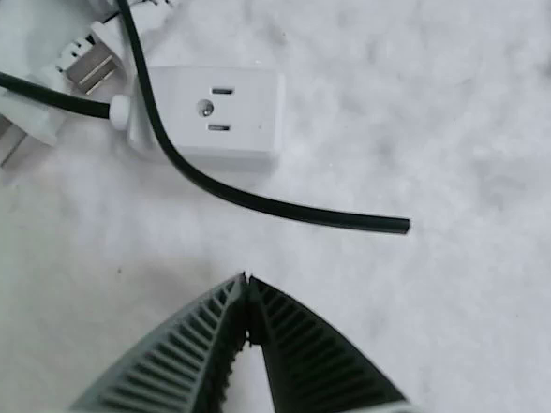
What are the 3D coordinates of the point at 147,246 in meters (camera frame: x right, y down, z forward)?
(-0.054, 0.017, 0.180)

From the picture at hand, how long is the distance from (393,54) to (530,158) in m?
0.07

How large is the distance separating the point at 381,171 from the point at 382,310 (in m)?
0.06

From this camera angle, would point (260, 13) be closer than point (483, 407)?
No

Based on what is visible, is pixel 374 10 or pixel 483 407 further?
pixel 374 10

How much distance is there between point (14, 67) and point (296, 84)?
133 mm

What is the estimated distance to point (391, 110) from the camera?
0.616 feet

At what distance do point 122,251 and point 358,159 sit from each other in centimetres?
10.9

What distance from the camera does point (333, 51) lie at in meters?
0.19

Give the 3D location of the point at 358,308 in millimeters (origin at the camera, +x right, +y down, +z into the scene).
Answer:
(33, 41, 170)

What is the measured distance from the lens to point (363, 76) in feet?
0.62

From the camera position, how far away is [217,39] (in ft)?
0.65

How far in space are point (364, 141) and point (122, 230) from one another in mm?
112

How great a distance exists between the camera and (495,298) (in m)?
0.17

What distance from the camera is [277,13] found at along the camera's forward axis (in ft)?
0.65

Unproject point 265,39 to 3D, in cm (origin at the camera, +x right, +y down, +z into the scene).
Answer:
(-0.5, -7.8, 19.8)

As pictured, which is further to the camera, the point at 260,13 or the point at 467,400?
the point at 260,13

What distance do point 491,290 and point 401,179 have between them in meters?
0.06

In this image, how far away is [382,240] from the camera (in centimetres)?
17.6

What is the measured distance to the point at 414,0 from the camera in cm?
19.9

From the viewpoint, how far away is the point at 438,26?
19.6 centimetres
